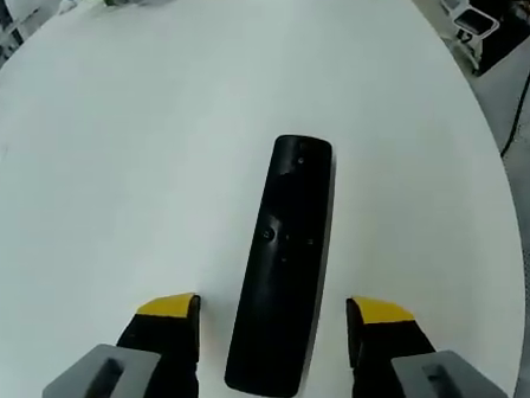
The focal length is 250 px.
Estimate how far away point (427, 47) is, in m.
0.26
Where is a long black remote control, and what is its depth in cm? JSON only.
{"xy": [280, 294], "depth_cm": 11.5}
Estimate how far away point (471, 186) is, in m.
0.16
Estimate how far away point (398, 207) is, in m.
0.15
